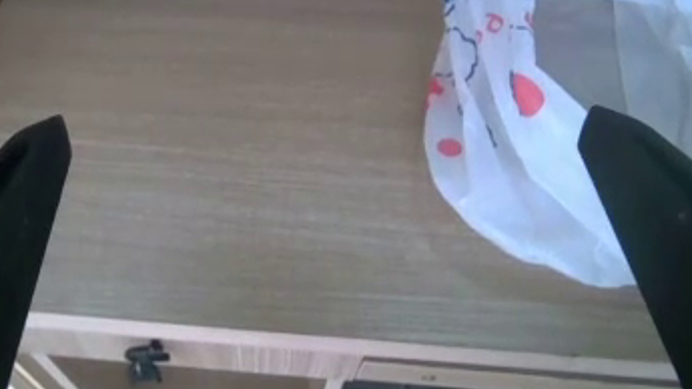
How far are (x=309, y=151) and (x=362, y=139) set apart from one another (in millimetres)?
40

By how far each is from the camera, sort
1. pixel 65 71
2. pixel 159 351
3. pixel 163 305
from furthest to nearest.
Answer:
pixel 65 71
pixel 159 351
pixel 163 305

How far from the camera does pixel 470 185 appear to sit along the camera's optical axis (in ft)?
1.39

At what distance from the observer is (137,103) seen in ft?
1.56

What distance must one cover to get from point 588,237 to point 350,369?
0.669 ft

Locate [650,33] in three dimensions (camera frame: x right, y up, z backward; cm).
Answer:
(23.3, 12.5, -54.3)

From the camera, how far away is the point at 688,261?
0.10 meters

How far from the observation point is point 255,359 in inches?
19.30

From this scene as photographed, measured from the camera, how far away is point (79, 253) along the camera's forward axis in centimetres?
40.9

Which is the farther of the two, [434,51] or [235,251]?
[434,51]

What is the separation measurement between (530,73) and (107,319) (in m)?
0.29

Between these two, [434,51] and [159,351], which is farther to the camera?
[434,51]

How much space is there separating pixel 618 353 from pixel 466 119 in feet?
0.55

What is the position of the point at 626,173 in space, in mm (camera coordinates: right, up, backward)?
(47, 4, -120)

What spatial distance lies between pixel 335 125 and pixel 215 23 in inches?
5.43

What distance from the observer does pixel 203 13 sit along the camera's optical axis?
53.1 centimetres

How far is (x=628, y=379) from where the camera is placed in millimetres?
468

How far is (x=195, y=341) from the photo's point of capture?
17.50 inches

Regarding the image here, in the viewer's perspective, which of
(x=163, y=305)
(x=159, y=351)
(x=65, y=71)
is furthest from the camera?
(x=65, y=71)

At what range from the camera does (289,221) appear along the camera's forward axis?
441 mm

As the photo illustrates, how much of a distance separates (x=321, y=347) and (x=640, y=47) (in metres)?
0.35

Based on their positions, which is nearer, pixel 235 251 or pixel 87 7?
pixel 235 251

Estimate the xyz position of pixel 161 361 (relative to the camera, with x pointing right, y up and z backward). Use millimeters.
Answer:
(-126, -114, -445)
